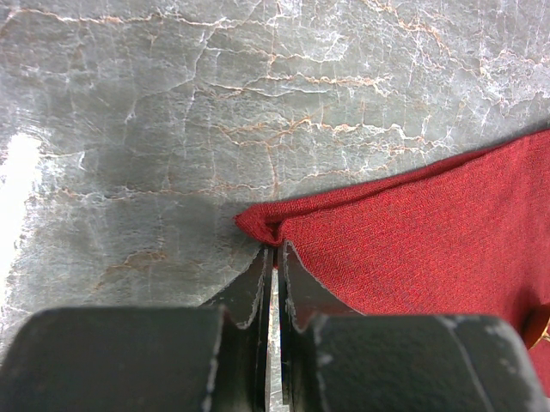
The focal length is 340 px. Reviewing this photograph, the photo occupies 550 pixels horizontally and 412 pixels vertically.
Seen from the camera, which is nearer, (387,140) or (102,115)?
(102,115)

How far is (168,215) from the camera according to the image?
0.426ft

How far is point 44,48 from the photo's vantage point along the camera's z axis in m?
0.103

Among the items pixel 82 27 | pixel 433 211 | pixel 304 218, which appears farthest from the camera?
pixel 433 211

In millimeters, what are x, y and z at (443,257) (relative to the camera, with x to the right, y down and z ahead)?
(104, 32, 212)

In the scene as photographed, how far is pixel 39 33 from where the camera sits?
10.1 cm

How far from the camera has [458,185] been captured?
202 millimetres

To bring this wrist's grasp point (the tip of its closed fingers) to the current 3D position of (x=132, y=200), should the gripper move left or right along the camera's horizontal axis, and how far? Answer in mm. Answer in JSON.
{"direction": "left", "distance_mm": 52}

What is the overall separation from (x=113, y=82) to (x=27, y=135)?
0.031 m

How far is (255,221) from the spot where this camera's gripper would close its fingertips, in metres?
0.016

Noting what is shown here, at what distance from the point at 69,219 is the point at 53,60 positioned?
0.051 metres

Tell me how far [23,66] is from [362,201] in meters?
0.143

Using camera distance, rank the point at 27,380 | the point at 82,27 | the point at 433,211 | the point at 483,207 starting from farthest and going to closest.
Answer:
the point at 483,207, the point at 433,211, the point at 82,27, the point at 27,380

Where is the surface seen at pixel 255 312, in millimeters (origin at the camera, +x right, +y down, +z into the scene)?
(-5, 23, 75)

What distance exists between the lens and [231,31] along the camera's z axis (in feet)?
0.419

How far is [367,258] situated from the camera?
181 millimetres

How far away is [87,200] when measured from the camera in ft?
0.380

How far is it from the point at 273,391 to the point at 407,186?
0.423 ft

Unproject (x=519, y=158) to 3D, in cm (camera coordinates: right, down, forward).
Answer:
(16.2, -3.3, 22.5)

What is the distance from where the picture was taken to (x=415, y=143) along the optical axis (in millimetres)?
185

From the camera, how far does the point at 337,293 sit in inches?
6.92

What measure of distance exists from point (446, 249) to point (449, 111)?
0.278 ft

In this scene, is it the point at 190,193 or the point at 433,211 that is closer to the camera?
the point at 190,193

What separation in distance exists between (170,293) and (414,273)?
0.142 m

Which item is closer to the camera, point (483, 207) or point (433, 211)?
point (433, 211)

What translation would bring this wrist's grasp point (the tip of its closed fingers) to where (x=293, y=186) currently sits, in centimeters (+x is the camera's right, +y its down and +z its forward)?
(0.8, -2.8, 0.4)

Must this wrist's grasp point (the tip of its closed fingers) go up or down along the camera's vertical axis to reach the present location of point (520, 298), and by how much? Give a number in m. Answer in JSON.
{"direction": "down", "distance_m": 0.054}
